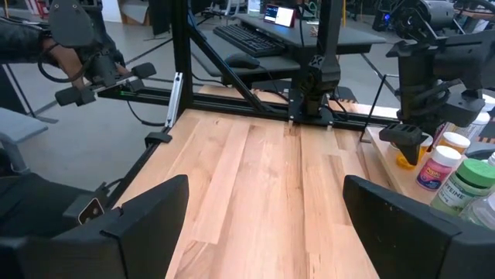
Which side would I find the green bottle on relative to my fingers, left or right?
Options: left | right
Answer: right
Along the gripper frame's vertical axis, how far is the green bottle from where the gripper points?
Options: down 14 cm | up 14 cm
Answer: down 14 cm
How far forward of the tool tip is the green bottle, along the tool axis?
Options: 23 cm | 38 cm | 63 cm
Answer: 23 cm
